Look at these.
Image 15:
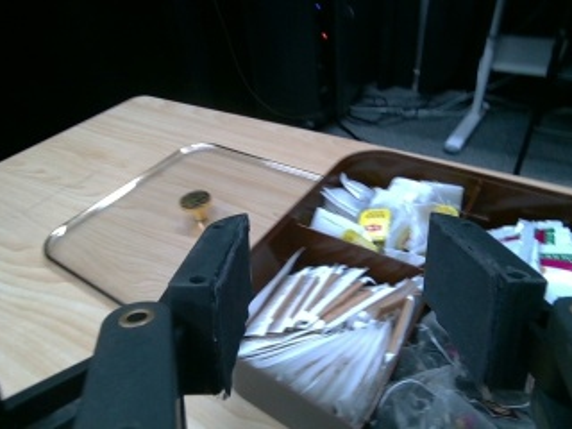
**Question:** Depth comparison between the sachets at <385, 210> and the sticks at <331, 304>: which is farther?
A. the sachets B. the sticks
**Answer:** A

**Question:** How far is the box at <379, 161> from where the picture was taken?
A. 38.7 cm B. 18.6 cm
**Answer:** A

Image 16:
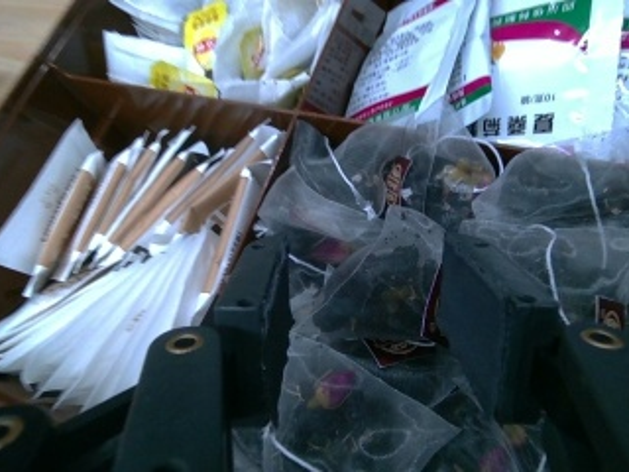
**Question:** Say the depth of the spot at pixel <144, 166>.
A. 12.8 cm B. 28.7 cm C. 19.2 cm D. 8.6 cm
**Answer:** C

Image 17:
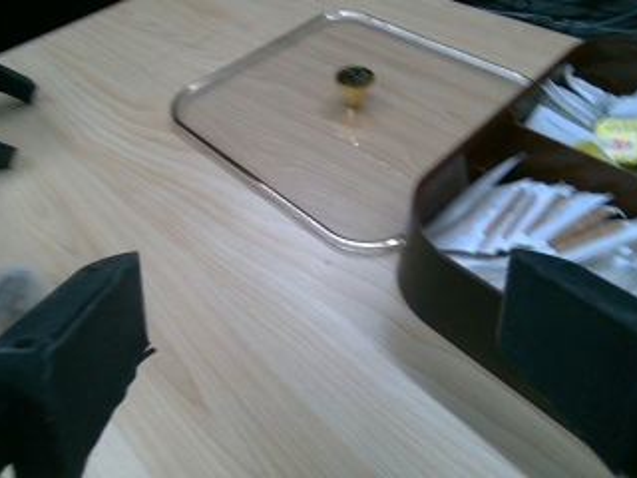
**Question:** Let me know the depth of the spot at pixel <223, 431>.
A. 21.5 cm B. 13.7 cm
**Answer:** A

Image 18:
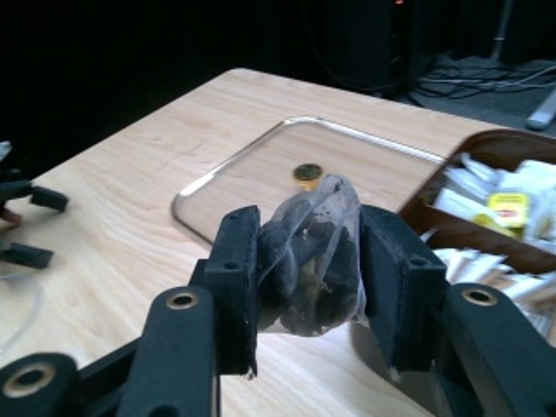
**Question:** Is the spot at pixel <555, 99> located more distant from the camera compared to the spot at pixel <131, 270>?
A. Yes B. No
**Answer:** A

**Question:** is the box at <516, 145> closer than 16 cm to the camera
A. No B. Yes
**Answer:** A

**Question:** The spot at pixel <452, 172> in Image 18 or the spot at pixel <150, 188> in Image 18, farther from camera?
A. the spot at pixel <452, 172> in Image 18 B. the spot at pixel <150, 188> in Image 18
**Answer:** B

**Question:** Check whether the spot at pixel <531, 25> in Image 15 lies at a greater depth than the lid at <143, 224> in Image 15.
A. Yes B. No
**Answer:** A

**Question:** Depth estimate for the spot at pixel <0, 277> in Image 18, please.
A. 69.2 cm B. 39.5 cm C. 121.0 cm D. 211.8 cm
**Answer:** B

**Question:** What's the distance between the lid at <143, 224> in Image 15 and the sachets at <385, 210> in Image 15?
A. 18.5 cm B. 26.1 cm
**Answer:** B

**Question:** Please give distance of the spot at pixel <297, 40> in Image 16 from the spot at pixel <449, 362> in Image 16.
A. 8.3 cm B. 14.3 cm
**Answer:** B

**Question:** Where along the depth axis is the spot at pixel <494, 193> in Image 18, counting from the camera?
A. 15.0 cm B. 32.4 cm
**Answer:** B

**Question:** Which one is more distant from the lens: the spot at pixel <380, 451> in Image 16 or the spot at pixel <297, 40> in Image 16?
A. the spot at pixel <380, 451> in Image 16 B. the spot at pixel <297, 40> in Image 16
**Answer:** B

